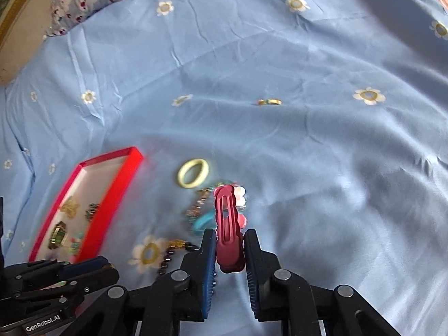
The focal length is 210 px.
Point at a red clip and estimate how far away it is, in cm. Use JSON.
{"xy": [230, 254], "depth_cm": 10.7}
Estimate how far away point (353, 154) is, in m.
0.17
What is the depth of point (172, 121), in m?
0.35
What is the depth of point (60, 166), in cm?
53.7
